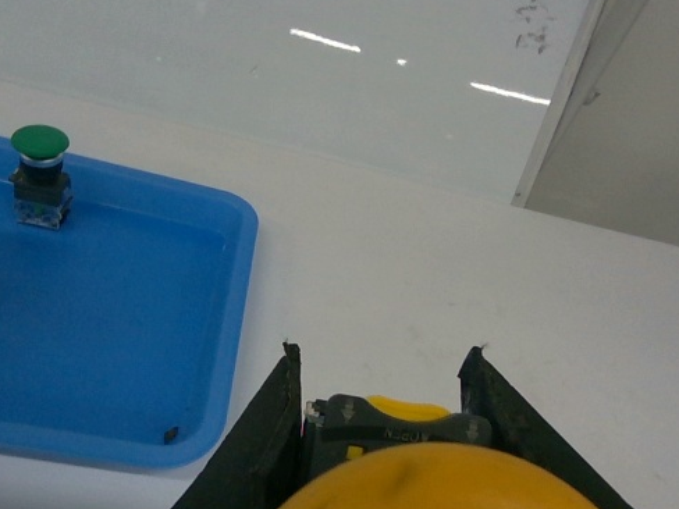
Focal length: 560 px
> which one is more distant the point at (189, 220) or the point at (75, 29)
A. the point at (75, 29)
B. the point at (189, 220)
A.
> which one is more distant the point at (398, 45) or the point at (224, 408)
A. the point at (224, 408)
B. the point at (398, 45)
B.
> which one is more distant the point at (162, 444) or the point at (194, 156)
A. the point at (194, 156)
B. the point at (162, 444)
A.
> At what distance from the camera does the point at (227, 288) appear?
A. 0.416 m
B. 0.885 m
A.
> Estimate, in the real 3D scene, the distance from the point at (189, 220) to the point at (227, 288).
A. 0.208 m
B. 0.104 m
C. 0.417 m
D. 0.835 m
B.
